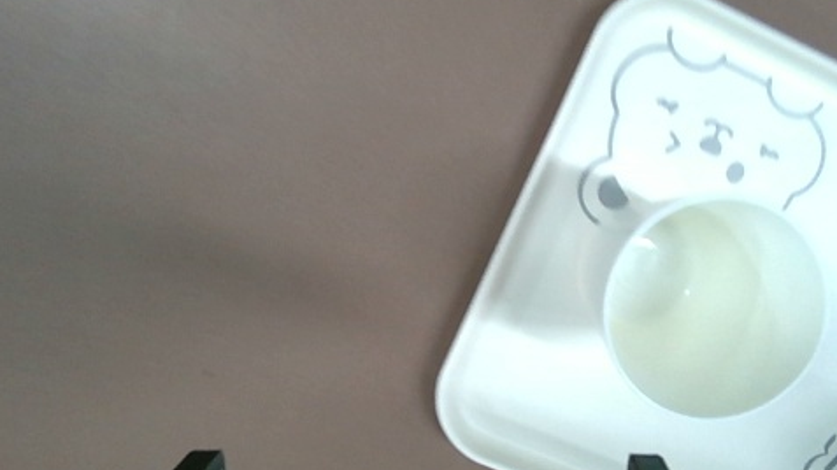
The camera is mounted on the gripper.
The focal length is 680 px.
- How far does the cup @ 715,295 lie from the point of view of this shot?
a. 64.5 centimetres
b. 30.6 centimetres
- b
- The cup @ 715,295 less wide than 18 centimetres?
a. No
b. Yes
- b
